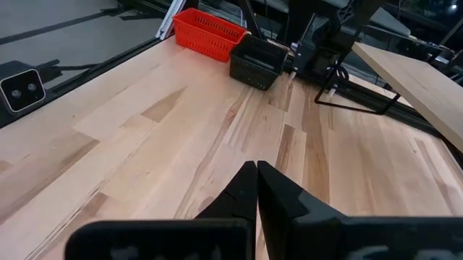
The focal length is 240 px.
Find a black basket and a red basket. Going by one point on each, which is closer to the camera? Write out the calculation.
Black basket: pixel (257, 57), depth ≈ 58.6 cm
Red basket: pixel (206, 33), depth ≈ 51.0 cm
Comparison: 51.0 < 58.6
Closer to the camera: red basket
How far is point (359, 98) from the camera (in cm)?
59.9
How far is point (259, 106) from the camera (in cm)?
45.6
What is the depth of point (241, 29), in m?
0.593
